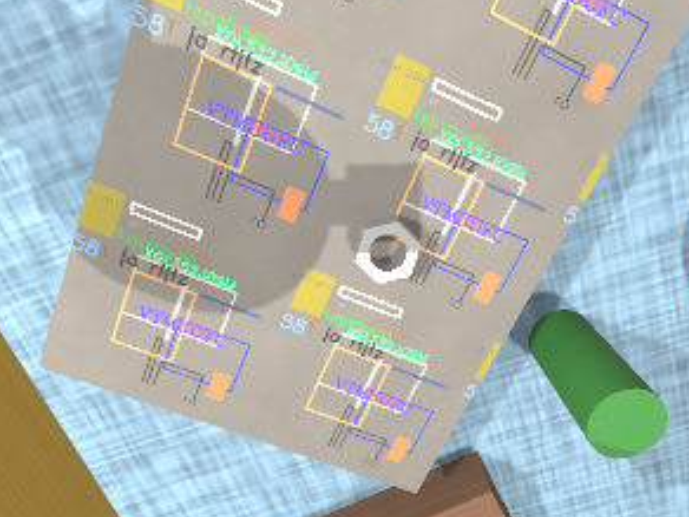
camera range to the nut at (399, 260)	0.21 meters.
the point at (470, 515) camera range	0.25 meters.
the cylinder at (598, 385) depth (from camera)	0.20 meters.
range to the point at (232, 496)	0.28 meters.
the book at (357, 109) depth (from camera)	0.20 meters.
